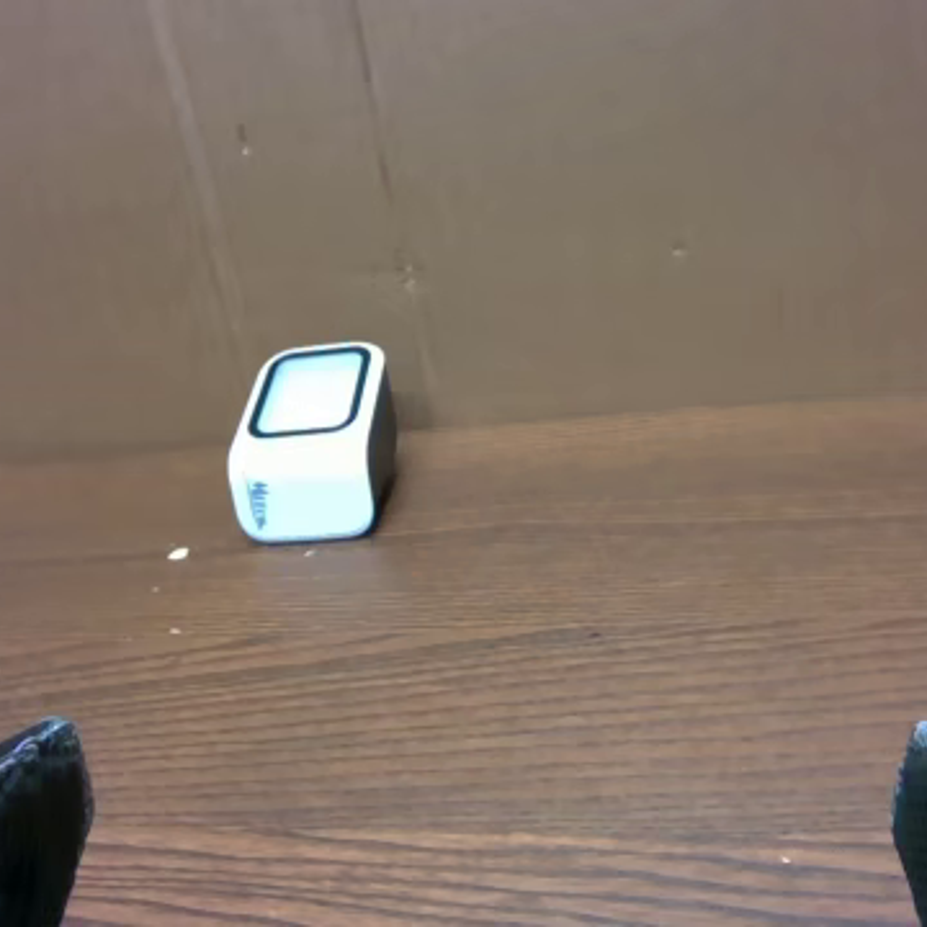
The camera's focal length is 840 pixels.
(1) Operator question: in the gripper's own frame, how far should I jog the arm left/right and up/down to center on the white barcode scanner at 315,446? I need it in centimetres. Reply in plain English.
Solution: Move 10.5 centimeters to the left and 13.0 centimeters down.
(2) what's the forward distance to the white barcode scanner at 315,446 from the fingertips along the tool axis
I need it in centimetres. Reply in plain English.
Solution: 38.7 centimeters more.
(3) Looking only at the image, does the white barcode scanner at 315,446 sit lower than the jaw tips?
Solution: No.
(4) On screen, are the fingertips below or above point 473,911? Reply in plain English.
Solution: In the photo, the fingertips are above point 473,911.
